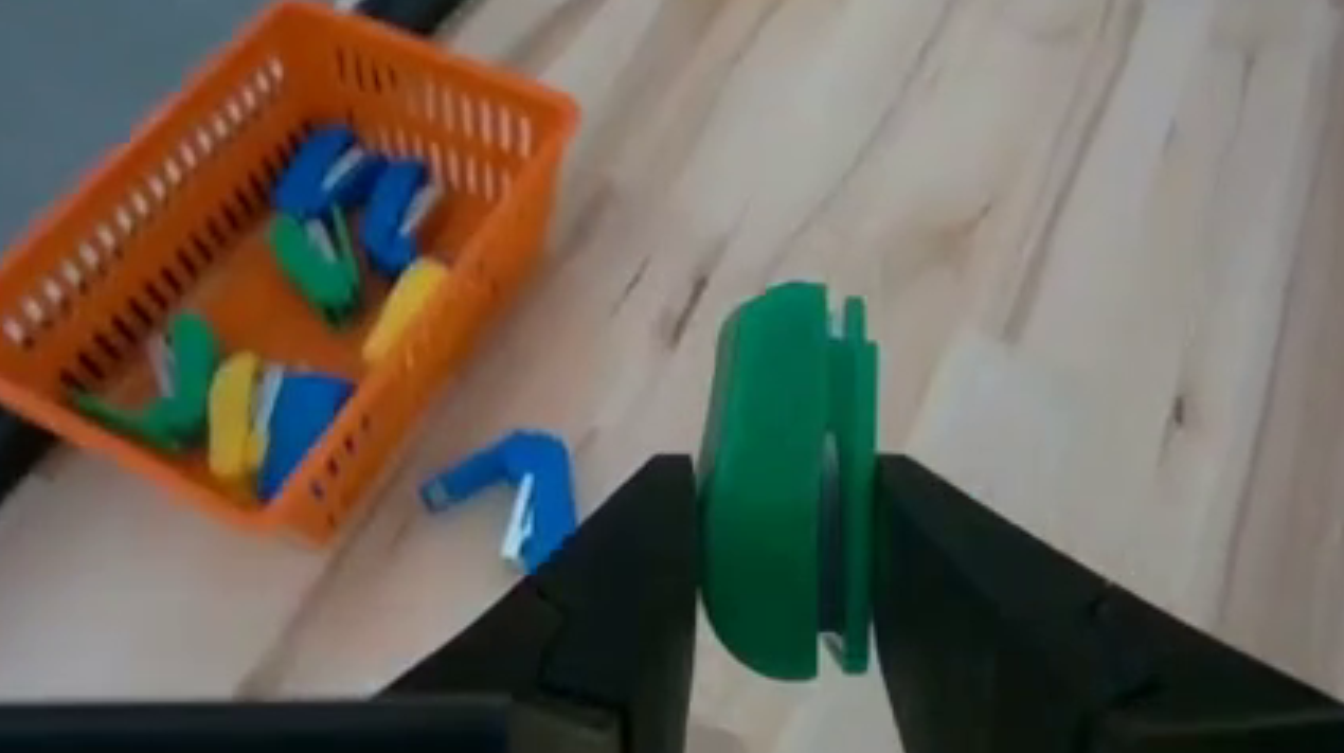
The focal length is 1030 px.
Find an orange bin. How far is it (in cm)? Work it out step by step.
Pixel: (141, 249)
Edges: (130, 141), (446, 376)
Size in pixels = sqrt((446 - 130)^2 + (376 - 141)^2) = 394 px
True size: about 11.5 cm
Depth = focal length * true size / size in pixels = 1030 * 11.5 / 394 = 30.1 cm
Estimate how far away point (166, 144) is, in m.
0.306
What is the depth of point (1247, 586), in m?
0.289
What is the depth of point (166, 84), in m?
1.546
